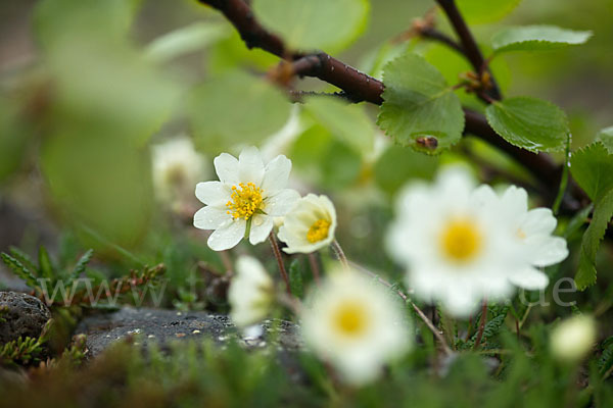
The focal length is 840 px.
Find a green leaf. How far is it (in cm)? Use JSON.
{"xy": [419, 106], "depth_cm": 25.5}
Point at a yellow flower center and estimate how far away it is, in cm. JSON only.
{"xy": [461, 241], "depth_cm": 20.0}
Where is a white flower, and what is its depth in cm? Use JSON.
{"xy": [454, 243], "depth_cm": 19.9}
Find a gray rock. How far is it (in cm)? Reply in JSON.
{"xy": [178, 329], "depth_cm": 25.1}
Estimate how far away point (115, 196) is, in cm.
18.8
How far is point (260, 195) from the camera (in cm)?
24.4
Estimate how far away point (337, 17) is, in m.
0.225
